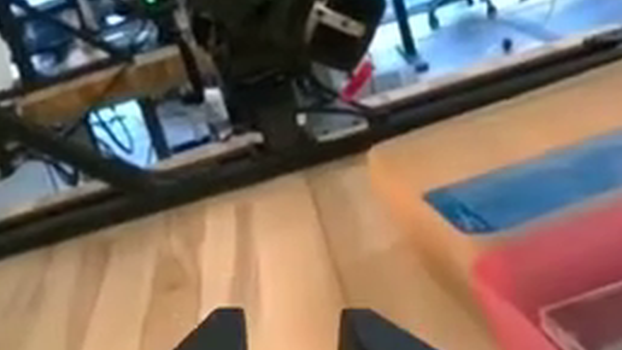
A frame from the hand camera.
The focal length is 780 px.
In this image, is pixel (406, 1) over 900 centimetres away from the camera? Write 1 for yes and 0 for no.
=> 0
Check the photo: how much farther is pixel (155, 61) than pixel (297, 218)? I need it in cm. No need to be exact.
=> 113 centimetres
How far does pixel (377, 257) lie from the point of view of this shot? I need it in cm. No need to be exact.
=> 55 centimetres
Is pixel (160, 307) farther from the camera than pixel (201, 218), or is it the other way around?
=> pixel (201, 218)
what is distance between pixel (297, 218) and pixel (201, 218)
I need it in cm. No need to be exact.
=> 11 centimetres
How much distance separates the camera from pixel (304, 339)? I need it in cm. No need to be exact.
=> 47 centimetres
